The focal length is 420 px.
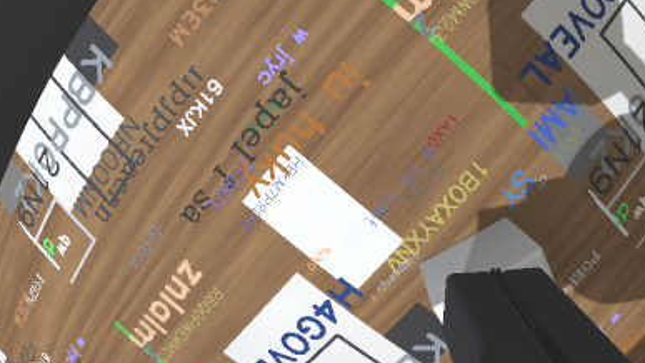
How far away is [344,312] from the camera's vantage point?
16.3 centimetres

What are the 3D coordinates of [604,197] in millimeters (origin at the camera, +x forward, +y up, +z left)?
(143, -8, -114)

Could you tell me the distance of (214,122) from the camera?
6.02 inches

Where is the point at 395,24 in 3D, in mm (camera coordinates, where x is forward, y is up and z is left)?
(139, 56, -25)

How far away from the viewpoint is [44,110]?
16.0 cm

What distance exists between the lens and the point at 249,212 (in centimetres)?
15.8

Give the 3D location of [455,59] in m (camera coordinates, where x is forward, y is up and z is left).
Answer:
(0.140, 0.044, -0.047)

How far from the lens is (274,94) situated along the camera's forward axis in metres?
0.149

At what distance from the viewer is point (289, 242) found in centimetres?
15.9

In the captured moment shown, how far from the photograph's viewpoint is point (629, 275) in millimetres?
149

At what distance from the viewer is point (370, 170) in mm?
151

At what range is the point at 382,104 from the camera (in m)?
0.145
